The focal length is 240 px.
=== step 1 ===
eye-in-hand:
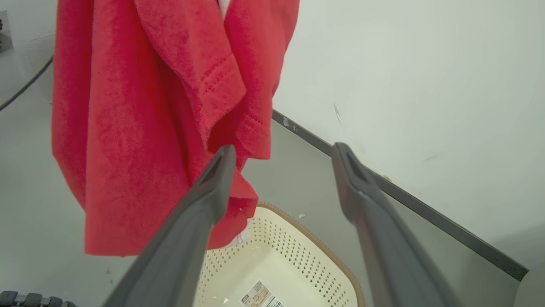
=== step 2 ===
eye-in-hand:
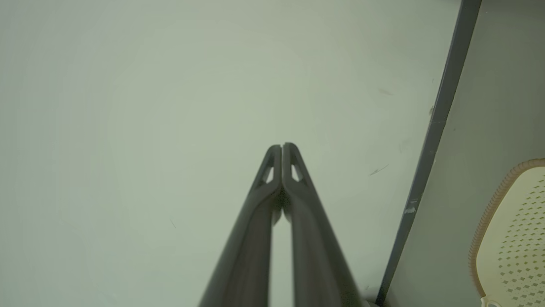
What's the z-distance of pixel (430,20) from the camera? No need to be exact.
47 centimetres.
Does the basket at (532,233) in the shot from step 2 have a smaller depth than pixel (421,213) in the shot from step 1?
Yes.
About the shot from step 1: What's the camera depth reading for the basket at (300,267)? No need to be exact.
48 centimetres.
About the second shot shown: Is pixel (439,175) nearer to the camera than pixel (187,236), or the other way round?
Pixel (439,175).
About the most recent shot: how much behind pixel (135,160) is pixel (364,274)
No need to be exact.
48 centimetres.
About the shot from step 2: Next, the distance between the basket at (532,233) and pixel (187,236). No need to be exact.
82 centimetres.
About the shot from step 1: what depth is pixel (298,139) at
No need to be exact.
83 centimetres.
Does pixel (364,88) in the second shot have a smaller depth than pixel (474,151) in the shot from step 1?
No.
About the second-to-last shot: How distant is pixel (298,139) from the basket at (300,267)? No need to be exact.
44 centimetres.
